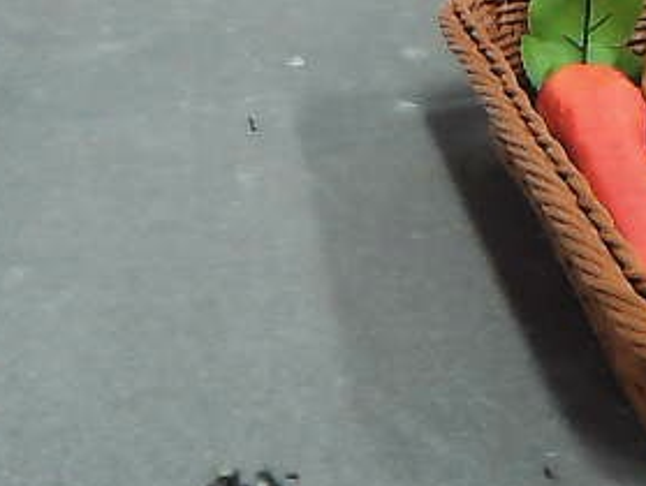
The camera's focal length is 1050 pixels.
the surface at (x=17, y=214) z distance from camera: 0.430 metres
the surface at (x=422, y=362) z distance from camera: 0.347 metres
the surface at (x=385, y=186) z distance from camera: 0.450 metres
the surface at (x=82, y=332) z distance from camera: 0.359 metres
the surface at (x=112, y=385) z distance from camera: 0.334 metres
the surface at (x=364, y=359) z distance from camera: 0.348 metres
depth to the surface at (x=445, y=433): 0.316 metres
